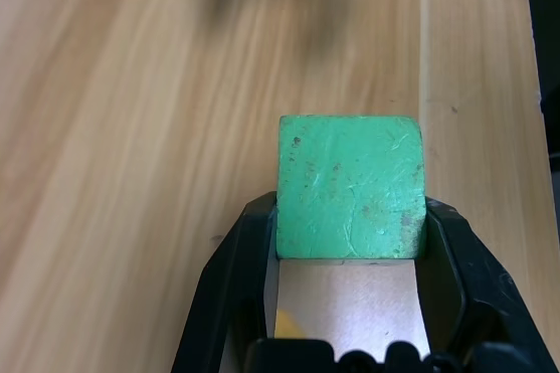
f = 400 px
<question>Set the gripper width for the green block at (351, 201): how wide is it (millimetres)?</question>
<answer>40 mm</answer>
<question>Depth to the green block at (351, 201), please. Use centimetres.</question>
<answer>10.6 cm</answer>
